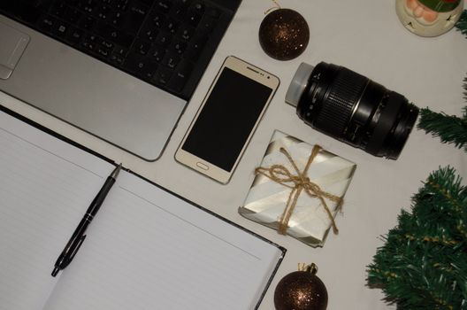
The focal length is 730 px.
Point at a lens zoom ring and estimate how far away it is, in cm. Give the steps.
Pixel: (340, 102)
Edges: (325, 131), (354, 72)
Size in the image = sqrt((354 - 325)^2 + (131 - 72)^2) = 66 px
Real size ≈ 7.4 cm
Distance from the camera = focal length * real size / size in the image = 730 * 7.4 / 66 = 81.8 cm
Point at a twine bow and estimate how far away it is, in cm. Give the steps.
Pixel: (298, 187)
Edges: (279, 150), (337, 232)
Size in the image = sqrt((337 - 279)^2 + (232 - 150)^2) = 100 px
Real size ≈ 11.5 cm
Distance from the camera = focal length * real size / size in the image = 730 * 11.5 / 100 = 84.0 cm
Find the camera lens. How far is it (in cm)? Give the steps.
Pixel: (351, 108)
Edges: (293, 80), (408, 135)
Size in the image = sqrt((408 - 293)^2 + (135 - 80)^2) = 127 px
Real size ≈ 14.3 cm
Distance from the camera = focal length * real size / size in the image = 730 * 14.3 / 127 = 82.2 cm
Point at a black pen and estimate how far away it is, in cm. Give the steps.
Pixel: (84, 224)
Edges: (54, 275), (120, 164)
Size in the image = sqrt((120 - 54)^2 + (275 - 164)^2) = 129 px
Real size ≈ 14.8 cm
Distance from the camera = focal length * real size / size in the image = 730 * 14.8 / 129 = 83.8 cm
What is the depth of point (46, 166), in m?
0.87
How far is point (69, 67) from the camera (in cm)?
88.3
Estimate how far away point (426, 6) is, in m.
0.84
